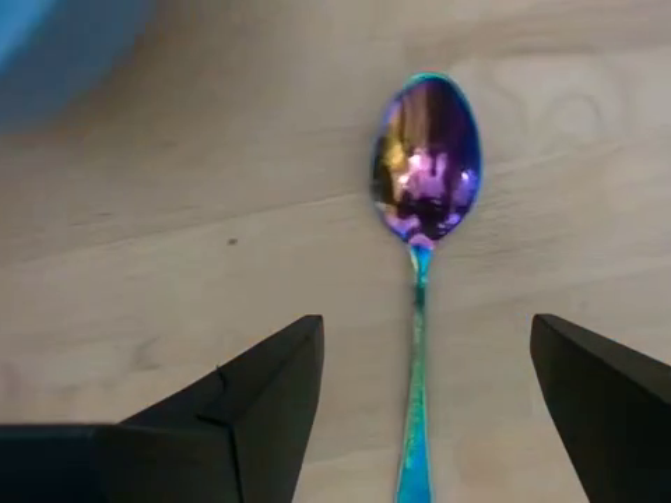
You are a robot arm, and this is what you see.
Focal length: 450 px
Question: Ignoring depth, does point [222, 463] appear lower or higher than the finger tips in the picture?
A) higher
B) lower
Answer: B

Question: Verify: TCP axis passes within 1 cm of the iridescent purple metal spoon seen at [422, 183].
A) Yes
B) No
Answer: B

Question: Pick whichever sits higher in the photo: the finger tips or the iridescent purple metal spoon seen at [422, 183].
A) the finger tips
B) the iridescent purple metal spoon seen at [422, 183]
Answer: B

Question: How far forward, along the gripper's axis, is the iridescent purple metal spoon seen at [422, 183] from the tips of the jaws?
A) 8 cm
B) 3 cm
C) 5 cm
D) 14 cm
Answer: C

